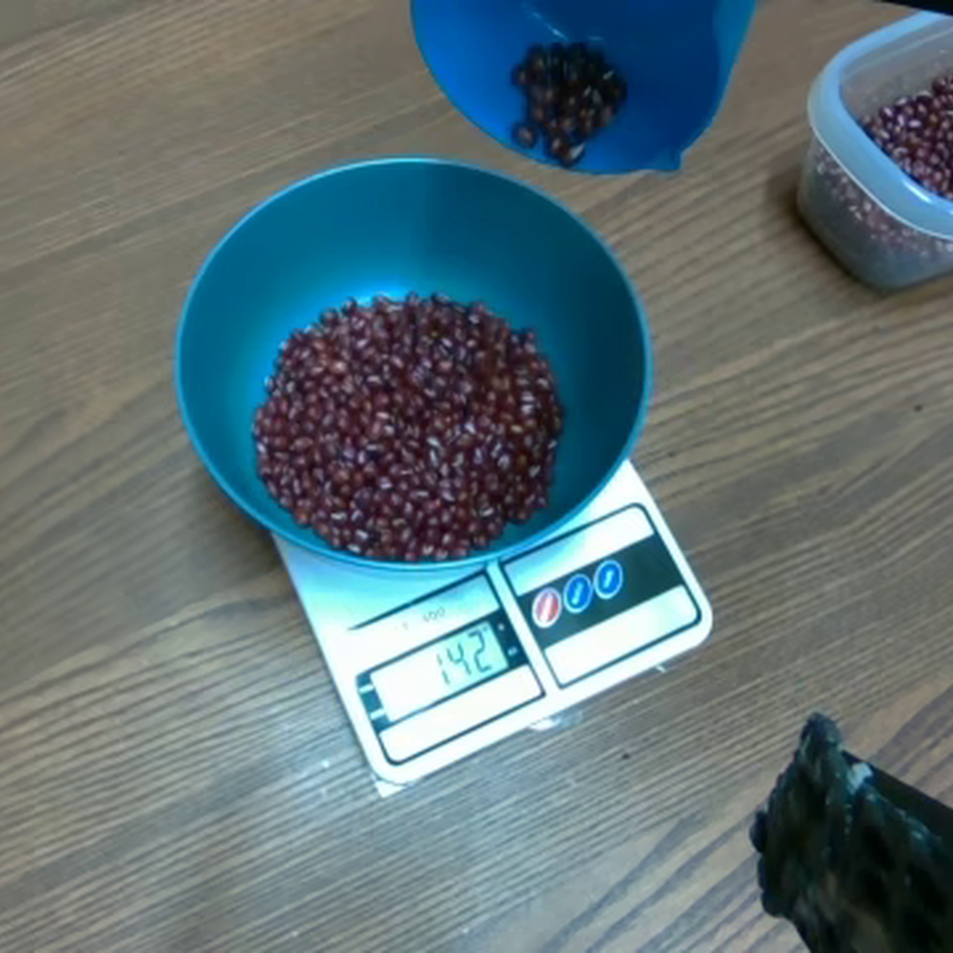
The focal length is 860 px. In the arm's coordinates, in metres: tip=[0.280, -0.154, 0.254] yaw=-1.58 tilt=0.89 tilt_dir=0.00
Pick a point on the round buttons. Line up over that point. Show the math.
Round buttons: pixel (578, 594)
Where the gripper would land: (374, 851)
Offset right in the picture ≈ 0.082 m
Offset up in the picture ≈ 0.097 m
Picture right, in the arm's axes = (cos(yaw), sin(yaw)) = (cos(-1.58), sin(-1.58)) = (-0.009, -1.000)
Picture up, in the arm's axes = (-sin(yaw), cos(yaw)) = (1.000, -0.009)
Move = offset right × picture right + offset up × picture up = 0.082 × (-0.009, -1.000) + 0.097 × (1.000, -0.009) = (0.096, -0.083) m
Goal = tip + move = (0.280, -0.154) + (0.096, -0.083) = (0.376, -0.237) m
Length of the move = √(0.096² + (-0.083)²) = 0.127 m
Already lined up (within 0.02 m)? 0.127 ≥ 0.02, so no
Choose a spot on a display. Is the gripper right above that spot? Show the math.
Display: pixel (448, 660)
Where the gripper would land: (374, 851)
Offset right in the picture ≈ 0.029 m
Offset up in the picture ≈ 0.069 m
Picture right, in the arm's axes = (cos(yaw), sin(yaw)) = (cos(-1.58), sin(-1.58)) = (-0.009, -1.000)
Picture up, in the arm's axes = (-sin(yaw), cos(yaw)) = (1.000, -0.009)
Move = offset right × picture right + offset up × picture up = 0.029 × (-0.009, -1.000) + 0.069 × (1.000, -0.009) = (0.069, -0.030) m
Goal = tip + move = (0.280, -0.154) + (0.069, -0.030) = (0.349, -0.184) m
Length of the move = √(0.069² + (-0.030)²) = 0.075 m
Lined up (within 0.02 m)? 0.075 ≥ 0.02, so no
